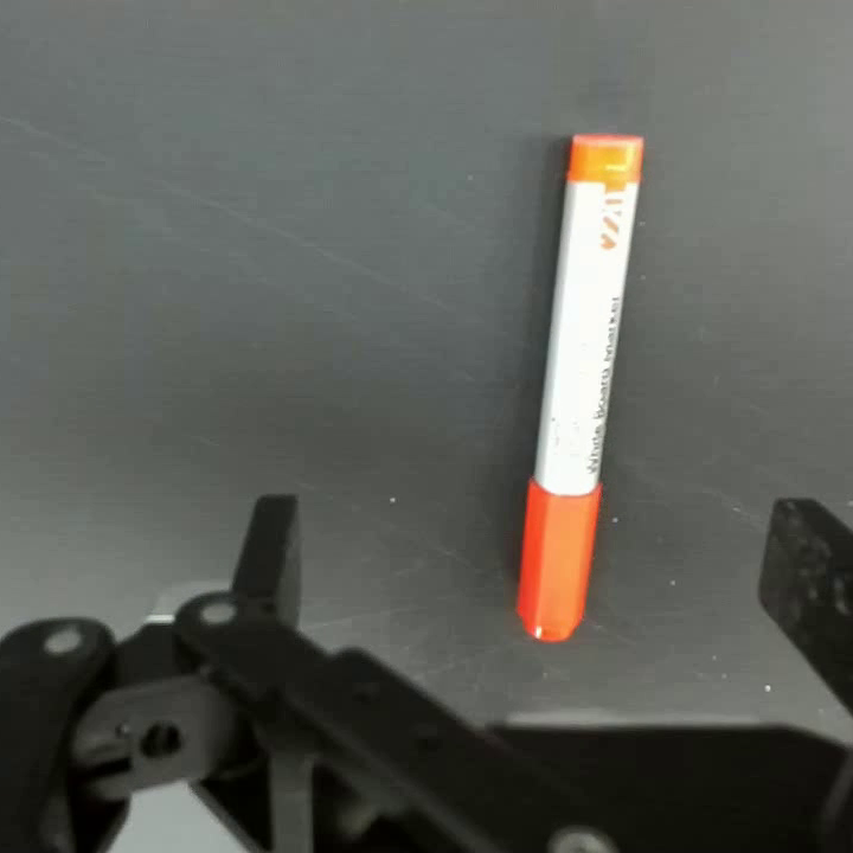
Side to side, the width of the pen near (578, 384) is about 1.7 centimeters.
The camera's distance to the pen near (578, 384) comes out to 21.9 centimeters.
